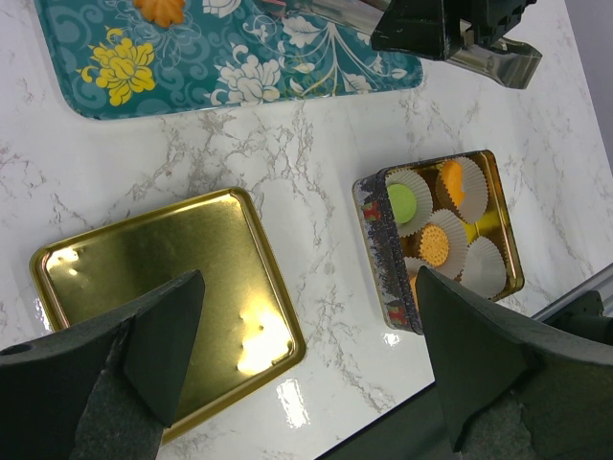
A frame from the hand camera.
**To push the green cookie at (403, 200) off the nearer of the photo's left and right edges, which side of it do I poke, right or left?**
left

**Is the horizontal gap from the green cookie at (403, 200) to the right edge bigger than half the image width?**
no

